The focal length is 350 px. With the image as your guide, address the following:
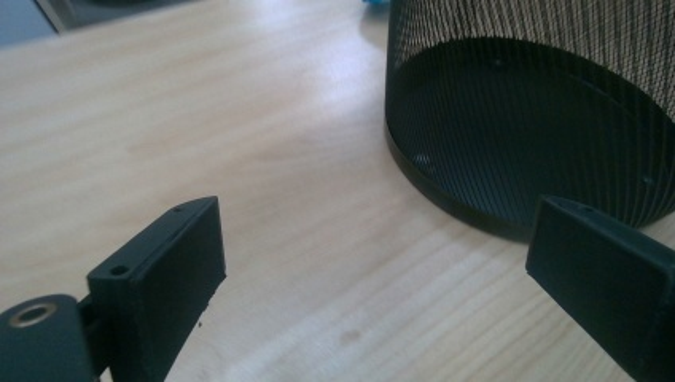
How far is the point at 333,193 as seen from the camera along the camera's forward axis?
21.0 centimetres

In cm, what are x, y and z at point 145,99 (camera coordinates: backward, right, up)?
(-26.1, -14.7, 7.0)

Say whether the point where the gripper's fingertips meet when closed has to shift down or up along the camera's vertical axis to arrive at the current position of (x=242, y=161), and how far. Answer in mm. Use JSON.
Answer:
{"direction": "up", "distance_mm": 27}

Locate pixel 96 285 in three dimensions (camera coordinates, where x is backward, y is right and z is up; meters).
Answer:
(-0.059, -0.042, -0.016)

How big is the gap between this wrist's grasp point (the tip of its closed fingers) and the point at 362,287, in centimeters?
7.4

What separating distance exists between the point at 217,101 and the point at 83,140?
93 millimetres

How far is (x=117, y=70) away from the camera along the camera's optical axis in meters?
0.282

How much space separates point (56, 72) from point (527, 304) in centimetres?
37.3

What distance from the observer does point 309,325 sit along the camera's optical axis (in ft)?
0.536

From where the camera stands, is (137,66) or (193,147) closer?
(193,147)

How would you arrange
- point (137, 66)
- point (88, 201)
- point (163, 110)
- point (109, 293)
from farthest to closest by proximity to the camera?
point (137, 66), point (163, 110), point (88, 201), point (109, 293)

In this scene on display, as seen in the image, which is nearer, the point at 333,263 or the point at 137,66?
the point at 333,263

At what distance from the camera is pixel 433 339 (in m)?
0.159

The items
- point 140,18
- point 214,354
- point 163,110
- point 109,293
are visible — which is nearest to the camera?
point 109,293

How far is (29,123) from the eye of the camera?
0.243 m

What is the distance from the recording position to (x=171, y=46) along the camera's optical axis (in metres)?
0.303

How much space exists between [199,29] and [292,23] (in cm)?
8.6

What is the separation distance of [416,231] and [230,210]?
108 millimetres

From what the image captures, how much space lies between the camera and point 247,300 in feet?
0.560

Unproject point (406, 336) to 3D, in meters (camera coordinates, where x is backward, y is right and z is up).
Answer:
(-0.160, 0.031, -0.068)

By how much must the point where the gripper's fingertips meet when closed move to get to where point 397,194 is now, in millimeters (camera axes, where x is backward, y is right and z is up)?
(-96, 26, 5)

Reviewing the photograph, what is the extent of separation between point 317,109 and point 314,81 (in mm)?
33

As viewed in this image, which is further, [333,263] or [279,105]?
[279,105]

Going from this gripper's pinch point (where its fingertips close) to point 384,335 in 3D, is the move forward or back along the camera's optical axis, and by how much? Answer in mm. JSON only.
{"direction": "forward", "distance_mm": 47}

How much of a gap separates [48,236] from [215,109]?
0.420 ft

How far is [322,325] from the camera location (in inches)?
6.44

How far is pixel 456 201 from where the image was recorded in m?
0.196
